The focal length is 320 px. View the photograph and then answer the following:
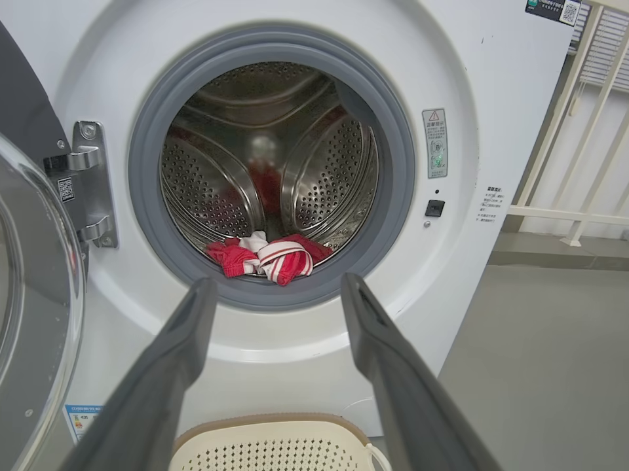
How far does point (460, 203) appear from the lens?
39.8 centimetres

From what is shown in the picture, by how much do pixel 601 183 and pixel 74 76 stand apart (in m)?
1.54

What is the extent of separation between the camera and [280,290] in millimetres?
435

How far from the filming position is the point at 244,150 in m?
0.60

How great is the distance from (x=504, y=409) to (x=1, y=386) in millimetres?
818

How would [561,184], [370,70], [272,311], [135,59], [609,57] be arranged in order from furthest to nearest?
1. [561,184]
2. [609,57]
3. [272,311]
4. [370,70]
5. [135,59]

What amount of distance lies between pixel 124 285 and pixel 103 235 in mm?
65

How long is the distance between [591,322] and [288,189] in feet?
3.45

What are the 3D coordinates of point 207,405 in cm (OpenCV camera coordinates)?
(-15.0, 24.0, 44.2)

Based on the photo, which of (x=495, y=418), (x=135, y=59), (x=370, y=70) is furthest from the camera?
(x=495, y=418)

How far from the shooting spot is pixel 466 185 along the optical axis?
38.5 centimetres

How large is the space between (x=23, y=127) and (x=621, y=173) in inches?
66.00

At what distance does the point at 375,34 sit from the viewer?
29.8cm

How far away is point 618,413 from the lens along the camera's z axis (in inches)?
28.24

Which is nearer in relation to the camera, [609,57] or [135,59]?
[135,59]

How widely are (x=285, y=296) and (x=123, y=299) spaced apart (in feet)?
0.64

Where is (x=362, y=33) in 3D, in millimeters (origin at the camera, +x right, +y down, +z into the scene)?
(45, -188, 295)

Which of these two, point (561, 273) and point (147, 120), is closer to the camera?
point (147, 120)

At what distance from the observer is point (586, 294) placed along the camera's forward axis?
1199mm

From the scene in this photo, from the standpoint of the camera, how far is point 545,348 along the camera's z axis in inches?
35.16

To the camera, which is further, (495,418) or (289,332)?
(495,418)

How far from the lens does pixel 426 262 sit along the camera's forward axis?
0.43 meters

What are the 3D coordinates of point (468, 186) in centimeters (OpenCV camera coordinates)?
(17.7, -5.7, 38.5)
